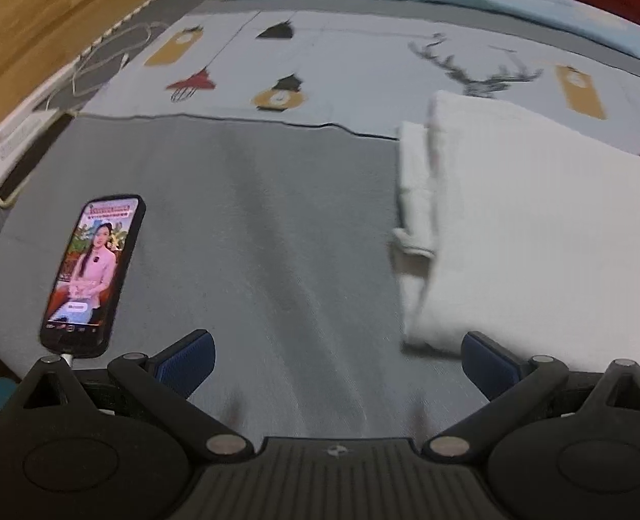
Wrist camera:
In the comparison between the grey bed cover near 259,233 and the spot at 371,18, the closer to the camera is the grey bed cover near 259,233.
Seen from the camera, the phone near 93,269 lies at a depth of 11.7 in.
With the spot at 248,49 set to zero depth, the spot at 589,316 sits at -10.0 in.
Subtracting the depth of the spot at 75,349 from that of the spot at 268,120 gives 5.0 in.
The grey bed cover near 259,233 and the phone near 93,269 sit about 6.2 in from each other.
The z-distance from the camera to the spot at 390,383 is 9.3 in.
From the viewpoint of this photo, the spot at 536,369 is 3.6 in away.
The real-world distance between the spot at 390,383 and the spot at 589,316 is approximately 6.2 in.
